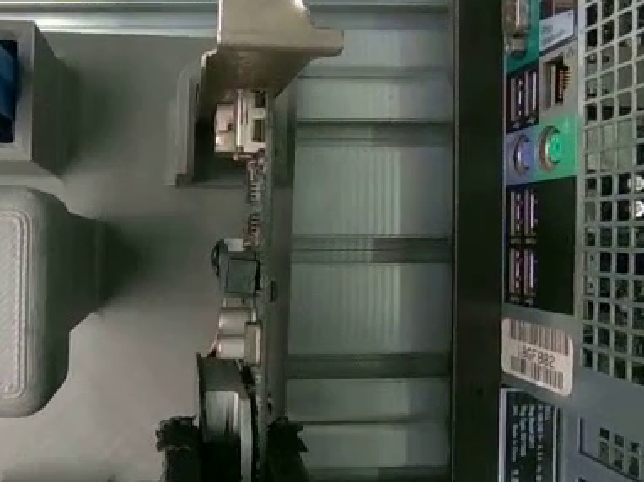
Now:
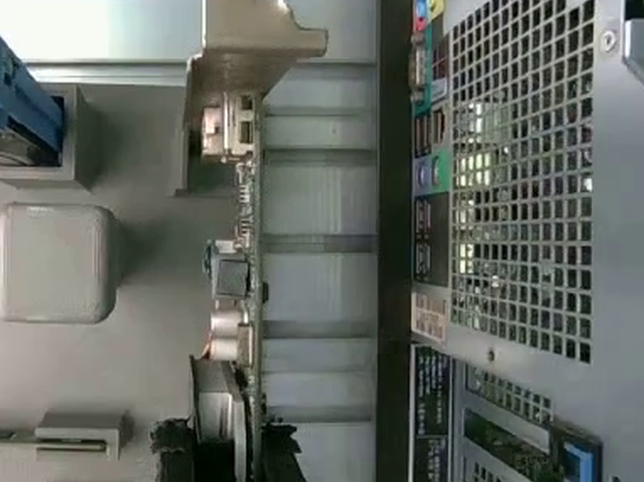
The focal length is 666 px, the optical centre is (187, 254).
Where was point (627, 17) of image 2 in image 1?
out of view
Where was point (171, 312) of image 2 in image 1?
[170, 344]
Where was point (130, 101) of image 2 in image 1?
[115, 56]
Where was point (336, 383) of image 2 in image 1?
[393, 437]
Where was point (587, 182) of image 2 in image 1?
out of view
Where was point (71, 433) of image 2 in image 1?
out of view
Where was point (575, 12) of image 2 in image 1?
out of view
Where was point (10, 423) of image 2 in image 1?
out of view
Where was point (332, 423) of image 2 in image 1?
out of view
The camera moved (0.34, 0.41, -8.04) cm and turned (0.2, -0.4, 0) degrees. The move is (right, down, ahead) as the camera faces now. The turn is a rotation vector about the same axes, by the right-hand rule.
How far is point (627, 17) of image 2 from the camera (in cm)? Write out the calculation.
Same point in image 1: out of view, so can't triangulate
Depth by eye ≈ 15.3 cm
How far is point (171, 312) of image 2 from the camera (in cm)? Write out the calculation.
Same point in image 1: (170, 344)
Lens distortion: small
With the camera's turn undone = (170, 344) rotated by (-0.2, 0.4, 0) degrees = (175, 346)
Disparity in y = 346 - 312 = 34 px
Pixels from centre = 346 - 254 = 92 px
Depth = (focal length · move down - pixels from centre · move ahead) / disparity = (666 · 0.41 - 92 · (-8.04)) / 34 = (273.06 - (-739.68)) / 34 = 1012.74 / 34 = 29.8 cm
